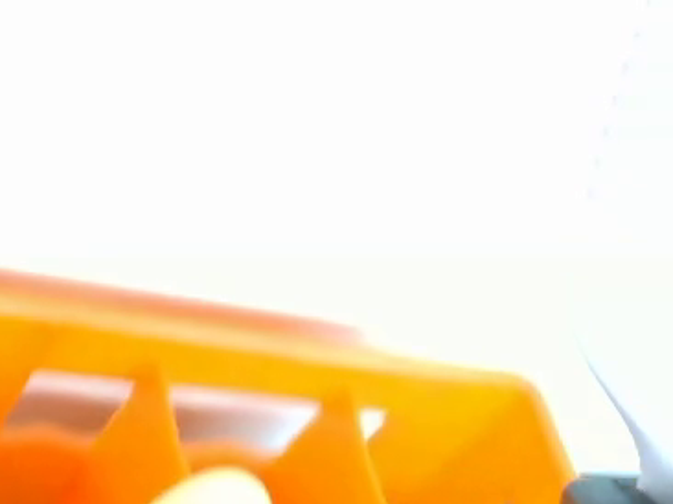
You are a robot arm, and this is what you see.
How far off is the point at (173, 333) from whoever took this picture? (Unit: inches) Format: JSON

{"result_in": 13}

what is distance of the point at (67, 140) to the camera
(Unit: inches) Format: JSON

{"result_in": 12}

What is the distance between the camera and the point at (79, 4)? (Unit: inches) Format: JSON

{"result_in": 11}

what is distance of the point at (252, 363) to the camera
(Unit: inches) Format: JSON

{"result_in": 14}

